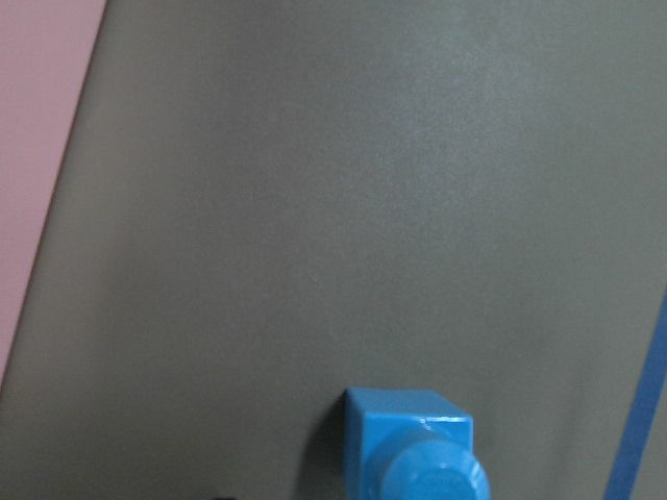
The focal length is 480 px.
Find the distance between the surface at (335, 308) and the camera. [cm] 16.9 cm
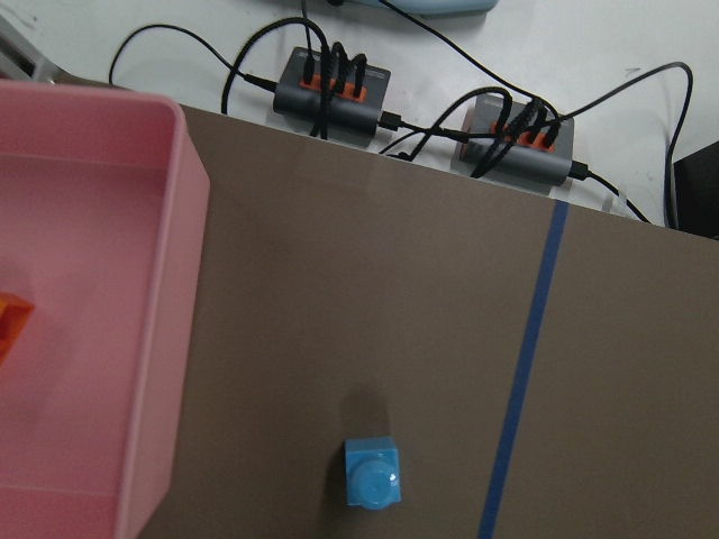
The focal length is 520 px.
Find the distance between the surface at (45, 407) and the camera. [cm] 33.9 cm
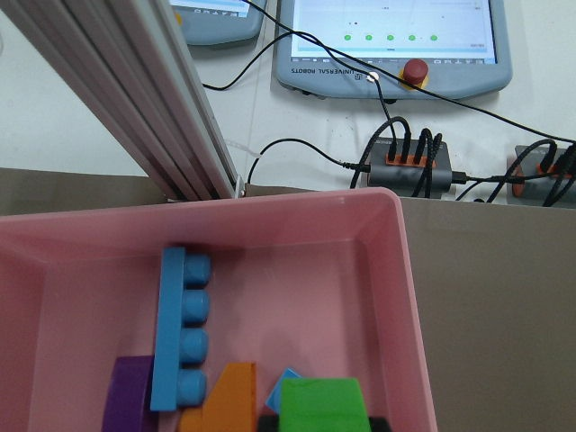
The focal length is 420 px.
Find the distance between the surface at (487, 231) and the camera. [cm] 38.5 cm
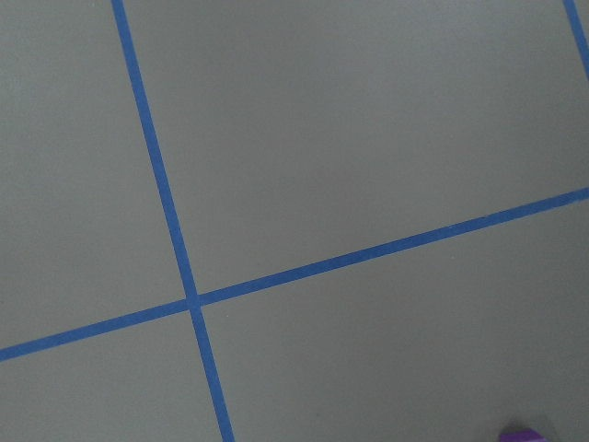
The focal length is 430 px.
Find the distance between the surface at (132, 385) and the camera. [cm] 36.3 cm
